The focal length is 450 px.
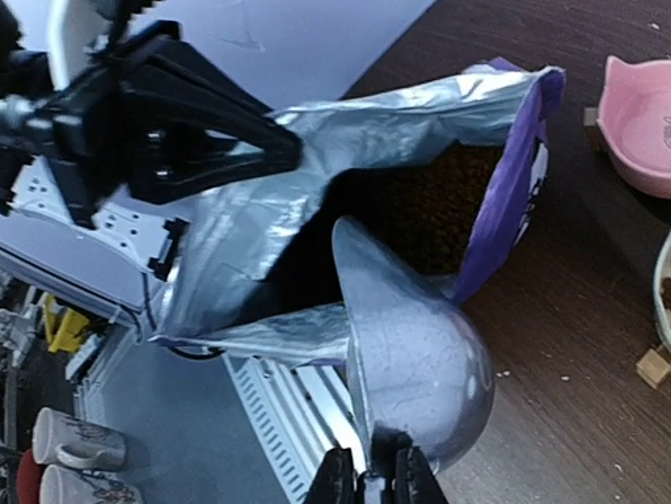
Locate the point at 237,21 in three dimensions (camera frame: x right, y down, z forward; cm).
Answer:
(-14.5, -32.7, 57.0)

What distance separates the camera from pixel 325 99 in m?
0.684

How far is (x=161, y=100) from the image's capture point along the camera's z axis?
0.163 m

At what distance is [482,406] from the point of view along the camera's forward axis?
0.328 feet

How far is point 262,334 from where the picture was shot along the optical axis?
8.36 inches

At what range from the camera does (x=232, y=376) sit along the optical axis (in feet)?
1.785

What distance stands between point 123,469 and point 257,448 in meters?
0.326

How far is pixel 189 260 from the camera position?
0.226 m

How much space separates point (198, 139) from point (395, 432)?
164 mm

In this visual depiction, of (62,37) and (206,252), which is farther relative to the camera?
(206,252)

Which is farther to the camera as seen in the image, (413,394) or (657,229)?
(657,229)

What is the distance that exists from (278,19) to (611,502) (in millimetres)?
691

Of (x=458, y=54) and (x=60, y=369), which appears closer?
(x=458, y=54)

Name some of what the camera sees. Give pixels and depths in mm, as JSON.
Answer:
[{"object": "silver scoop", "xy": [408, 341], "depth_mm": 104}]

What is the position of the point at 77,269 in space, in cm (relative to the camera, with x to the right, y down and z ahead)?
(-43.5, 3.4, 66.7)

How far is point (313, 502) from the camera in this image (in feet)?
0.229

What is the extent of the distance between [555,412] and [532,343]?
0.063 metres

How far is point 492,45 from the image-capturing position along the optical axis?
506 mm
